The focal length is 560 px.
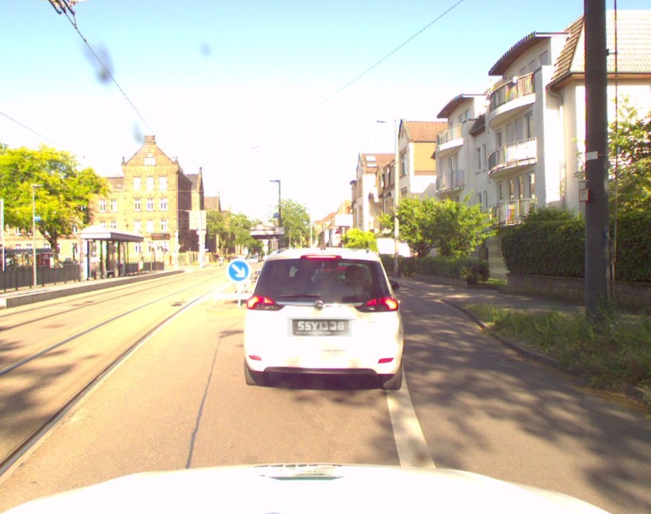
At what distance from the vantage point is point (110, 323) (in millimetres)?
12751

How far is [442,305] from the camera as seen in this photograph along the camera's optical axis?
1716cm

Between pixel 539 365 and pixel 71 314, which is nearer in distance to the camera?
pixel 539 365

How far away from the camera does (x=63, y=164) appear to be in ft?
182

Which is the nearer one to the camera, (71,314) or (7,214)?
(71,314)

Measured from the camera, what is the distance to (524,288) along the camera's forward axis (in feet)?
60.6

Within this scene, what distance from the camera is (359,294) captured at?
5936 mm

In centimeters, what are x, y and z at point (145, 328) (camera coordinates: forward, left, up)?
(1190, 394, -153)

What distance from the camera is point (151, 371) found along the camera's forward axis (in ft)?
24.0

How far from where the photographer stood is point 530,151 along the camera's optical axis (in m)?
26.4

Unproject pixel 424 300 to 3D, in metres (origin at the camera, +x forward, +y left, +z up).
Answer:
(18.99, -3.25, -1.44)

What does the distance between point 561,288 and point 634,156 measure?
698cm

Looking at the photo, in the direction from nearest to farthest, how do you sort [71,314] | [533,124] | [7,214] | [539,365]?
[539,365], [71,314], [533,124], [7,214]

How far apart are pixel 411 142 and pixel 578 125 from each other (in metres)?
26.6

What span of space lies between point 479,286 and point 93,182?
45282 millimetres

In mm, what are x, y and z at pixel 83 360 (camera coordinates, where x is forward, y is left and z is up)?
(8219, 3684, -1544)

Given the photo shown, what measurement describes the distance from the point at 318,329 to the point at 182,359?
307cm

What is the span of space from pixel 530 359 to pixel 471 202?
27.5m

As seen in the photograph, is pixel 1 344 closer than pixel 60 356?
No

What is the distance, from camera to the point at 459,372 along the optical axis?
24.5 feet

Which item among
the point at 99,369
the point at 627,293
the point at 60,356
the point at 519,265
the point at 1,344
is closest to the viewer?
the point at 99,369

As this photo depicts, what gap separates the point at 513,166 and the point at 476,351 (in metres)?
20.1

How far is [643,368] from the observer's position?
20.5 ft
